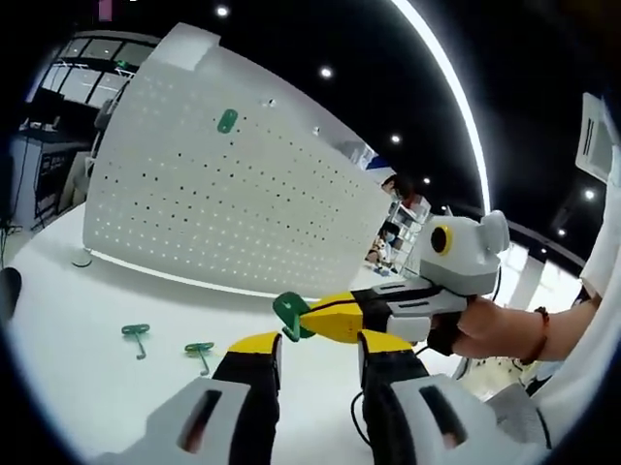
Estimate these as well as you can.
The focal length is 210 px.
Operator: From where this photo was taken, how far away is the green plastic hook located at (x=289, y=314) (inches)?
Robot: 5.9 inches.
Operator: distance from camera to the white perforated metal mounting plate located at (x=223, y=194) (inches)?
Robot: 13.1 inches.
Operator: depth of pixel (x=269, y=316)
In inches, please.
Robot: 15.6 inches.
